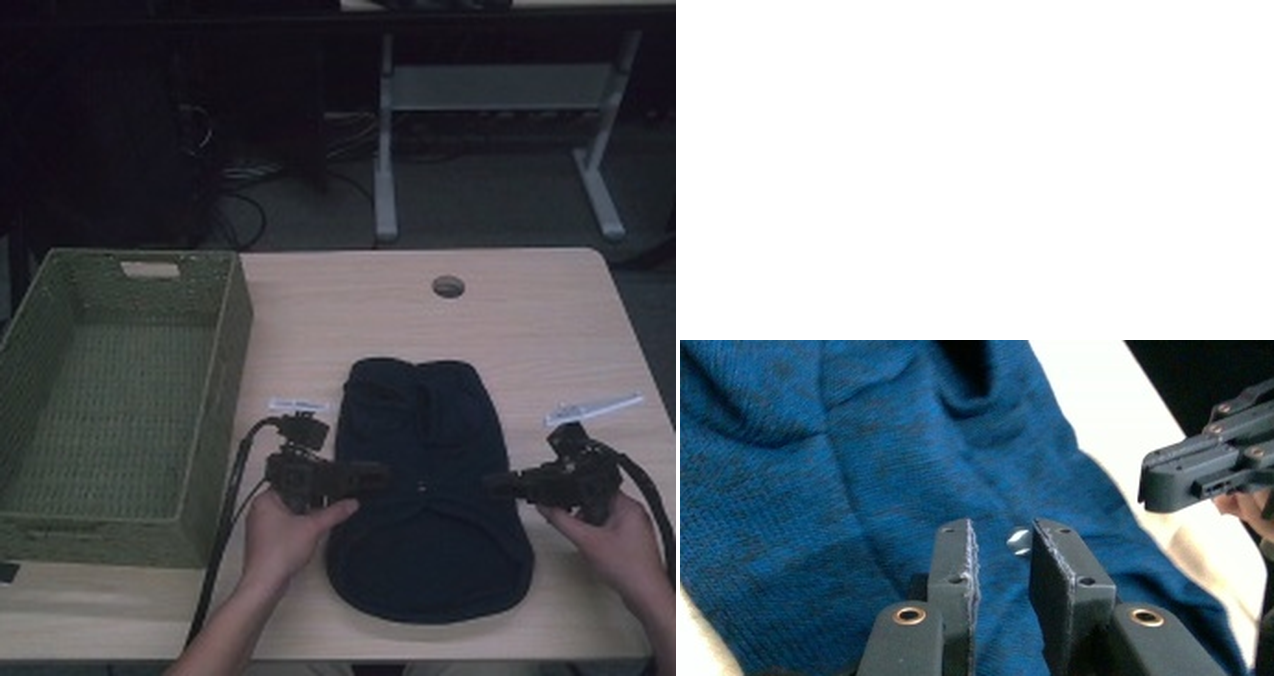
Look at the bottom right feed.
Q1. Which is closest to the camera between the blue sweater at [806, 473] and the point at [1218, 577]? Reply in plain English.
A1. In the comparison between the blue sweater at [806, 473] and the point at [1218, 577], the closer to the camera is the blue sweater at [806, 473].

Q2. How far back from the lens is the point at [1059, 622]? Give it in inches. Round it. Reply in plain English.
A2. The point at [1059, 622] lies at roughly 3 in from the camera.

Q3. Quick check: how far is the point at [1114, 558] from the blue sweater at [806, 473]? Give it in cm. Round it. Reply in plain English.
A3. The straight-line distance between the point at [1114, 558] and the blue sweater at [806, 473] is 17 cm.

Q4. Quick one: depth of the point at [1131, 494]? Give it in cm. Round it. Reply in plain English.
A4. The camera sees the point at [1131, 494] at a depth of 28 cm.

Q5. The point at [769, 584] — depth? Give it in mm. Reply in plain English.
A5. From where the picture was taken, the point at [769, 584] is about 97 mm away.

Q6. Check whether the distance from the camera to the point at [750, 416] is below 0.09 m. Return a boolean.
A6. false

